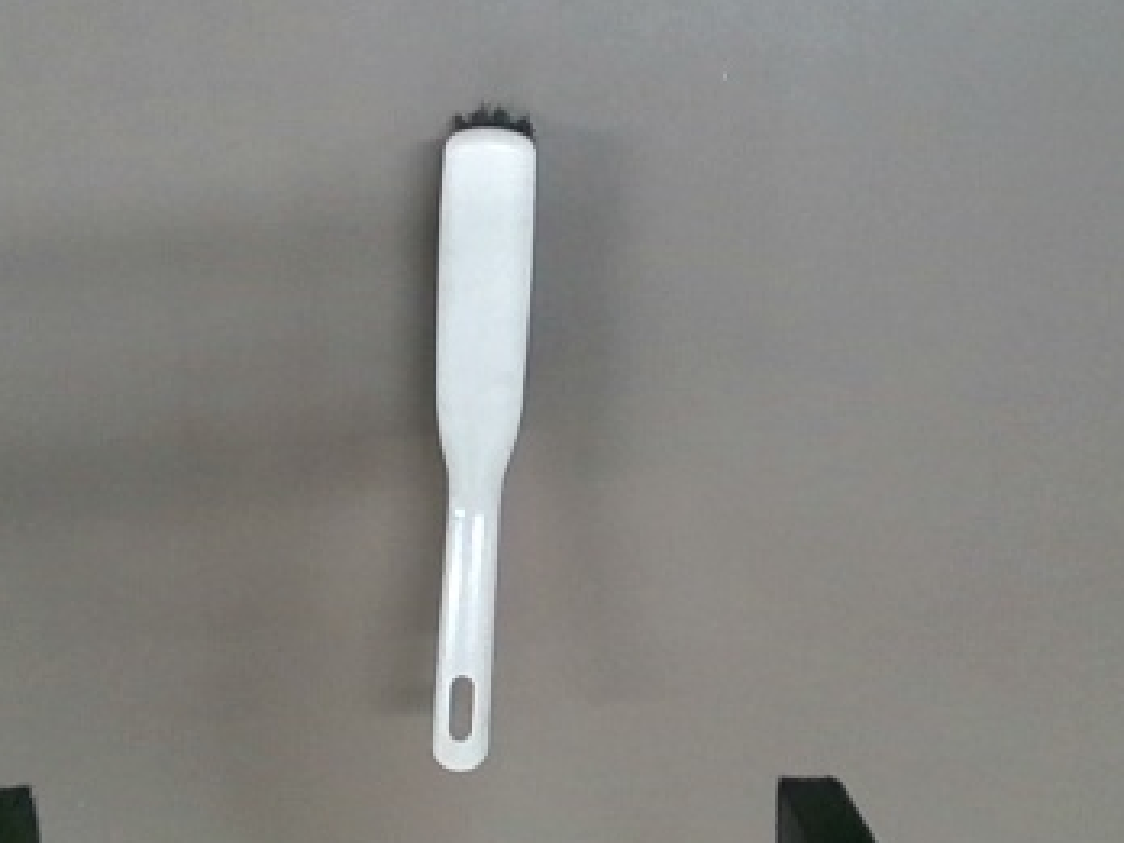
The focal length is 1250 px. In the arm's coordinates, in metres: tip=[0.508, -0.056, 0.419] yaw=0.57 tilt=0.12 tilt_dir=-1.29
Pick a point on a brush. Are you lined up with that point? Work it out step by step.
Brush: at (476, 392)
Where the gripper would land: (488, 281)
Offset right in the image: about -0.005 m
Offset up in the image: about -0.049 m
Image right, in the arm's axes = (cos(yaw), sin(yaw)) = (cos(0.57), sin(0.57)) = (0.842, 0.540)
Image up, in the arm's axes = (-sin(yaw), cos(yaw)) = (-0.540, 0.842)
Move = offset right * image right + offset up * image up = -0.005 * (0.842, 0.540) + (-0.049) * (-0.540, 0.842) = (0.022, -0.044) m
New position = tip + move = (0.508, -0.056) + (0.022, -0.044) = (0.530, -0.100) m
Distance to move = sqrt(0.022^2 + (-0.044)^2) = 0.049 m
Lined up (within 0.02 m)? 0.049 >= 0.02, so no
